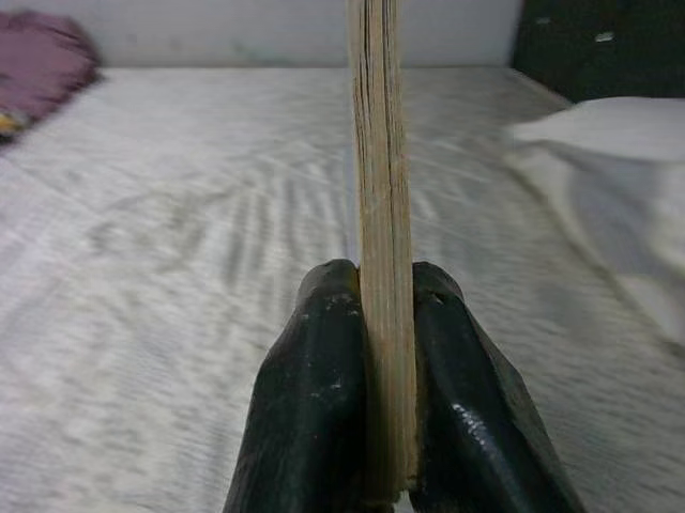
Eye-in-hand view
Pixel <376, 221> or pixel <197, 432>, which one's closer? -> Pixel <376, 221>.
how far pixel <444, 175> from pixel <608, 242>
(Unit: millimetres) -> 295 mm.
Can you tell how far pixel <444, 175> is from the camera (millimetres)? -> 742 mm.
Along the viewing direction, how far away is pixel <645, 337> (millimetres)? -> 456 mm.
i need the depth for pixel <618, 297>
(Unit: millimetres) -> 505 mm.
I need to know if pixel <577, 202> is closer than 1000 mm to the camera. -> Yes.
Find out if pixel <608, 242> is farther than 710 mm from the camera -> No.
